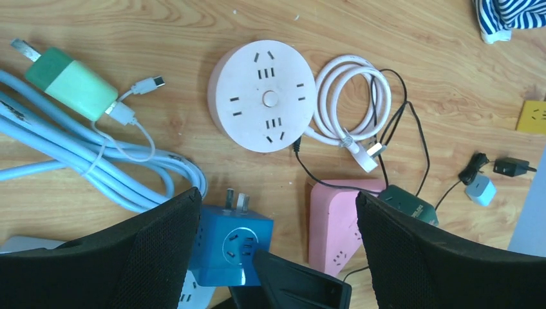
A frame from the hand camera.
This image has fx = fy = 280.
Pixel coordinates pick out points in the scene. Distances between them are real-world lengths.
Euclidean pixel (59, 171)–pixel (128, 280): 0.19 m
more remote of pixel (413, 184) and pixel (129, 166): Pixel (413, 184)
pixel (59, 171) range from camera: 0.22 m
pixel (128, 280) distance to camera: 0.08 m
